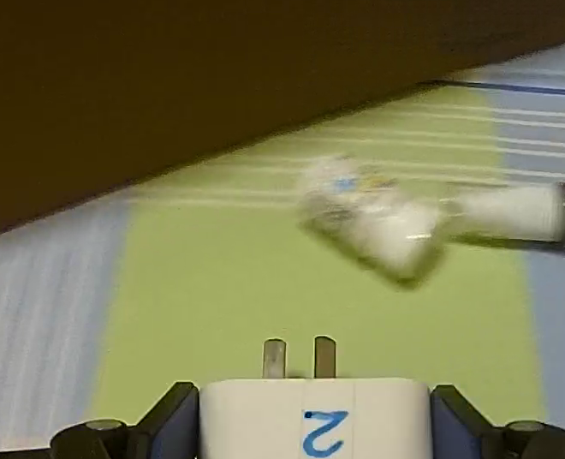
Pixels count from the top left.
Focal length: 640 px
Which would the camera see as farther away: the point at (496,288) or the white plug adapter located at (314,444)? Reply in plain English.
Of the point at (496,288) and the white plug adapter located at (314,444), the more remote from the camera is the point at (496,288).
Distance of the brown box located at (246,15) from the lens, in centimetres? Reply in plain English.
The range from the camera to the brown box located at (246,15) is 20.9 cm.
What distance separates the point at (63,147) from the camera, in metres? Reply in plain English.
The depth of the point at (63,147) is 0.223 m.
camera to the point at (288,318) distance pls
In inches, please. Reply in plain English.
Seen from the camera, the point at (288,318) lies at a depth of 8.6 in.
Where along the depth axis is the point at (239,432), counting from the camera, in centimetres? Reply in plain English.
The point at (239,432) has a depth from the camera of 13.2 cm.
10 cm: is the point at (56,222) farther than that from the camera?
yes
